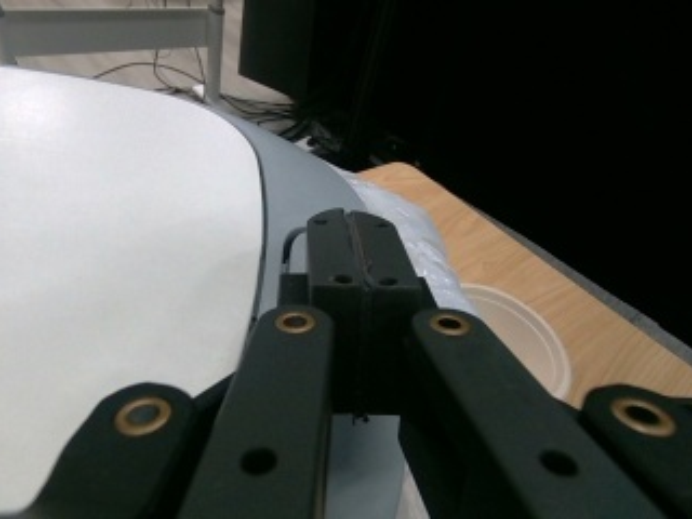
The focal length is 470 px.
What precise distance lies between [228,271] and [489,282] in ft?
1.53

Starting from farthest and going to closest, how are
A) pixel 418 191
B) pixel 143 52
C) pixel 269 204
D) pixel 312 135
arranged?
pixel 143 52, pixel 312 135, pixel 418 191, pixel 269 204

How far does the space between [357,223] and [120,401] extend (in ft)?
0.23

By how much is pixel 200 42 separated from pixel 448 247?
159.4 centimetres

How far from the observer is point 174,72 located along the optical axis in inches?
83.60

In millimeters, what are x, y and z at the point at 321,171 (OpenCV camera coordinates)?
(-9, -30, 160)

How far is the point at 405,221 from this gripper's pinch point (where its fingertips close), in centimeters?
5.6

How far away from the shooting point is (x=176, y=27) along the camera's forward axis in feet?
5.45

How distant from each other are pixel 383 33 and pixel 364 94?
0.19m

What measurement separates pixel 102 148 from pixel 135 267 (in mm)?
49

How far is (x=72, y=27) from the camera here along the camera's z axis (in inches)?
57.61

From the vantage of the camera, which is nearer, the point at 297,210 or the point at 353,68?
the point at 297,210

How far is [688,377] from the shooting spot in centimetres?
49.5

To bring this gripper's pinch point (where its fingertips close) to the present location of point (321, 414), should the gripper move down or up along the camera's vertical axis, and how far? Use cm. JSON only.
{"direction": "down", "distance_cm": 2.3}

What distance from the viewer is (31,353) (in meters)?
0.08

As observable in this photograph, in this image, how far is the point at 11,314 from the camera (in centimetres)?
8.8

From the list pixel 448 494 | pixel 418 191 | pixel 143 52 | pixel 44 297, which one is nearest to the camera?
pixel 448 494

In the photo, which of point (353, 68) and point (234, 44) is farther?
point (234, 44)

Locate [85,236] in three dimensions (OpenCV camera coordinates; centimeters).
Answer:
(-6.1, -0.5, 10.6)

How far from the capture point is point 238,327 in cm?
9.2

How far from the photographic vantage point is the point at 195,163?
0.14 meters

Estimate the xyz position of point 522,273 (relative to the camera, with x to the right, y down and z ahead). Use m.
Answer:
(0.204, 0.016, 0.561)

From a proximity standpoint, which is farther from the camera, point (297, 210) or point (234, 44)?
point (234, 44)

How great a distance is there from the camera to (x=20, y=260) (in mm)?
96

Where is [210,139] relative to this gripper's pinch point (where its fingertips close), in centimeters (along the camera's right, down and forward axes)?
(-4.1, -3.4, 4.1)

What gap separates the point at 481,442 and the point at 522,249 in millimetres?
580

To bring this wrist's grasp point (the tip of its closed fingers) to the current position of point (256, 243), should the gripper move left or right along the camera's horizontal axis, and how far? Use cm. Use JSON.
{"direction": "left", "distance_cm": 1.9}
